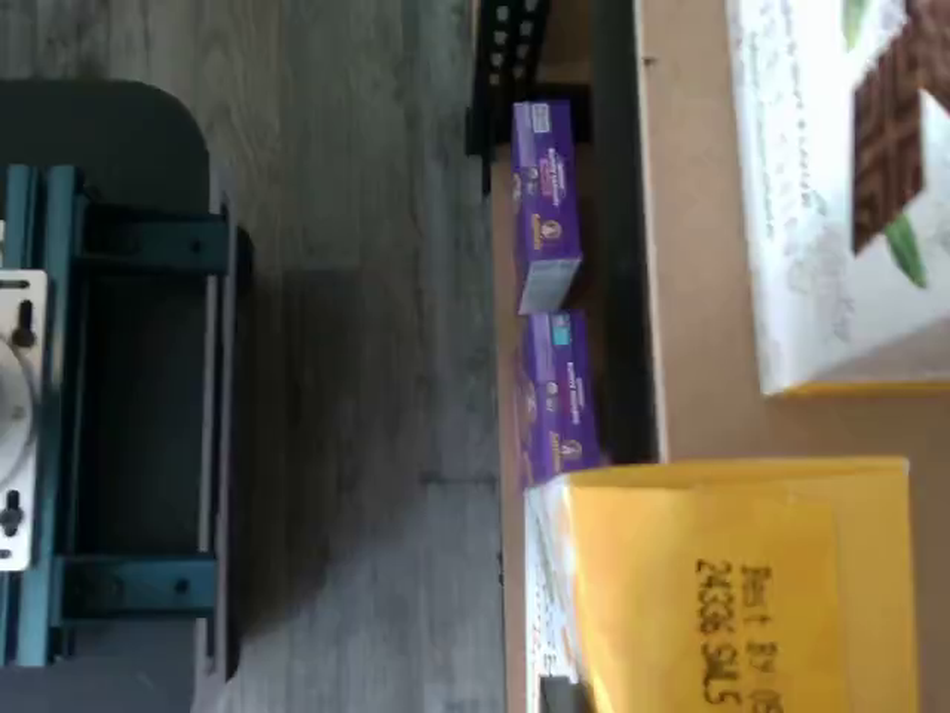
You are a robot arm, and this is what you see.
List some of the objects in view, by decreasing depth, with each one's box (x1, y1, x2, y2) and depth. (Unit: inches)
black metal shelf frame: [466, 0, 591, 193], 31.4 in
purple box: [512, 101, 582, 315], 29.2 in
purple box: [517, 310, 601, 489], 28.3 in
teal metal frame: [0, 165, 249, 667], 23.6 in
white chocolate box: [726, 0, 950, 395], 7.9 in

